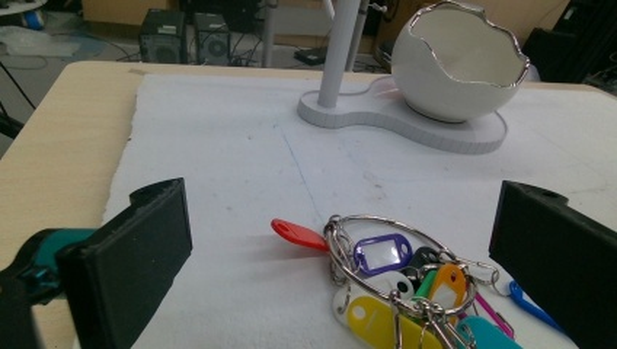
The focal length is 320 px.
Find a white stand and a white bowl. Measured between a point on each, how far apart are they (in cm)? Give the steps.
White stand: at (376, 106), depth ≈ 34.9 cm
White bowl: at (459, 60), depth ≈ 38.4 cm
Difference in the image plane ≈ 12.7 cm
Depth difference = 38.4 − 34.9 = 3.5 cm
Straight-line distance = √(difference in the image plane² + depth difference²) = √(12.7² + 3.5²) = 13.2 cm
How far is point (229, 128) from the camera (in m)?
0.296
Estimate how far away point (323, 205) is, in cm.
23.6
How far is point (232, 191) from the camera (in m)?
0.232
